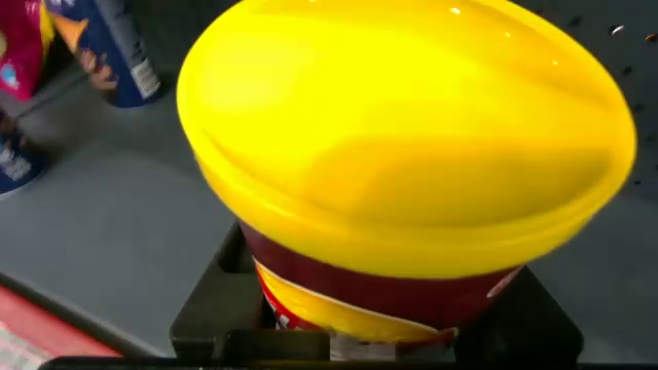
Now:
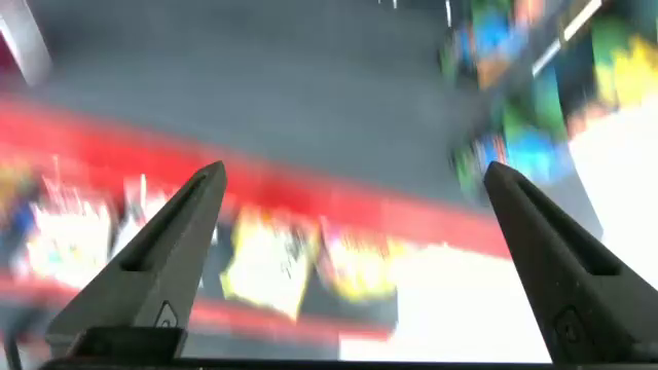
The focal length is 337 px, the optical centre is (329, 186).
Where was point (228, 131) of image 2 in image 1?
out of view
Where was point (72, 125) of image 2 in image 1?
out of view
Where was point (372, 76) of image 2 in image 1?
out of view
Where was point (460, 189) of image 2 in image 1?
out of view
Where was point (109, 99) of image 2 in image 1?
out of view
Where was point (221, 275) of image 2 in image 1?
out of view
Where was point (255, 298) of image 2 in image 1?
out of view
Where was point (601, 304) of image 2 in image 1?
on the gripper
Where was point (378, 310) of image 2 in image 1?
out of view
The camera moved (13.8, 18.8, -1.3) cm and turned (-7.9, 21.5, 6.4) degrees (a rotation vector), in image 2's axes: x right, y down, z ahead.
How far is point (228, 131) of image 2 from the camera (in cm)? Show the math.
In image 1: out of view, so can't triangulate
Depth ≈ 23.8 cm
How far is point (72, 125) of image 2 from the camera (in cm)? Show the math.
In image 1: out of view, so can't triangulate
Depth ≈ 20.8 cm
